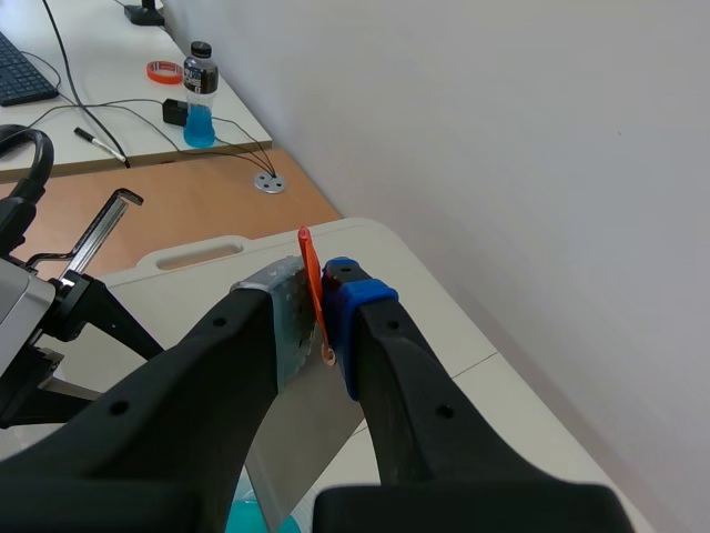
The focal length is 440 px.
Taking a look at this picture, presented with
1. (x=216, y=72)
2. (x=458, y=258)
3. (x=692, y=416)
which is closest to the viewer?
(x=692, y=416)

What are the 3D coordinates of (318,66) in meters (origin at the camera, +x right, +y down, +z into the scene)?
(-0.088, -0.406, 0.887)

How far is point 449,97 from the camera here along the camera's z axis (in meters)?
0.658

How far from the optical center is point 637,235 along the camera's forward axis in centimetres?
50.3

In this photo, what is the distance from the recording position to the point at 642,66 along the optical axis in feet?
1.498

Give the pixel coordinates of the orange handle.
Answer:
(312, 279)

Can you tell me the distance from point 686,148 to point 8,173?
1.030 metres

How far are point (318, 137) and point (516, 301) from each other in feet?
1.809

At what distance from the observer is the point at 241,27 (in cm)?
108.8

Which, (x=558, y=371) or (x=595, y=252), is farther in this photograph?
(x=558, y=371)

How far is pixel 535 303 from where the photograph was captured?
633 mm

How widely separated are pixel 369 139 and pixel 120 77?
696mm

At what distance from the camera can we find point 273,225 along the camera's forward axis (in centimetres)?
88.0

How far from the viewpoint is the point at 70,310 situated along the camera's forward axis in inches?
8.01

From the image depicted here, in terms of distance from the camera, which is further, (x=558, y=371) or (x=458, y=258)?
(x=458, y=258)

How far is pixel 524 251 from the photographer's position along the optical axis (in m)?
0.627

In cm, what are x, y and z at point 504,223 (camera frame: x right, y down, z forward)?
(21.0, -5.9, 64.1)

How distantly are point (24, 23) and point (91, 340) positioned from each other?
114.7 cm
